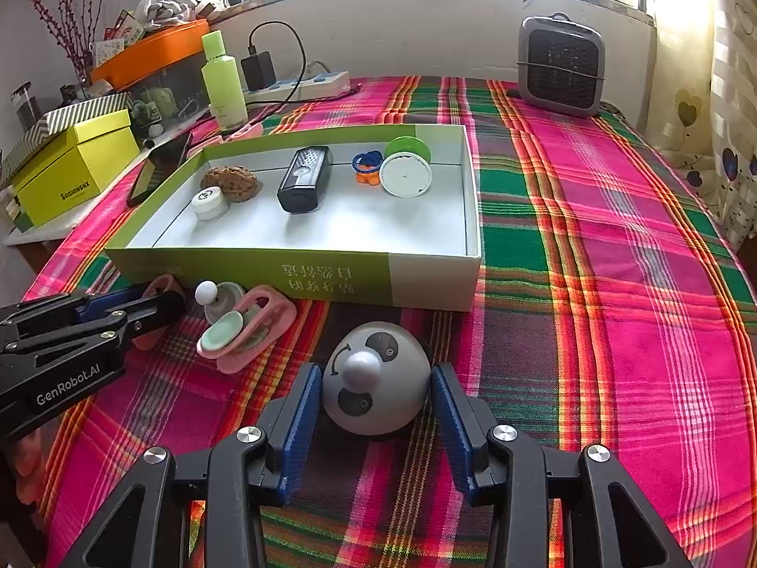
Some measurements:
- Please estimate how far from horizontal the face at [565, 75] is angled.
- Approximately 86°.
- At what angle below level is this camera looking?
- Approximately 48°.
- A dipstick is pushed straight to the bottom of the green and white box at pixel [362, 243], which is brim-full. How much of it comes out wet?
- Approximately 3.6 centimeters.
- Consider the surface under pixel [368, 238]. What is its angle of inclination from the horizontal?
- Approximately 2°.
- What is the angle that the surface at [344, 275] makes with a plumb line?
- Approximately 2°.
